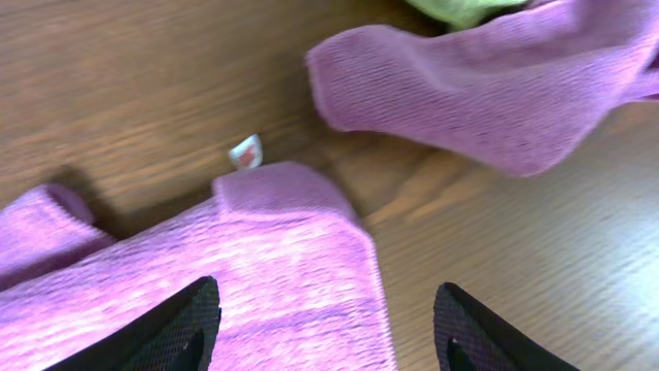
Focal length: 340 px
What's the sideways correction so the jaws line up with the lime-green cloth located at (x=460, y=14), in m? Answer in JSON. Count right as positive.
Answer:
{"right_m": 0.085}
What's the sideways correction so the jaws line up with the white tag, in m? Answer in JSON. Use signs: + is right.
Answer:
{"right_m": -0.050}
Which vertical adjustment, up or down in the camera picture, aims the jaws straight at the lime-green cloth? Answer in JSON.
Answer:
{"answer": "up"}
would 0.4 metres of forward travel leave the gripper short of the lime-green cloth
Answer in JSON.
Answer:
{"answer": false}
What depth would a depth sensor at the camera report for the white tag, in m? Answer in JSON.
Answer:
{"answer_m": 0.204}
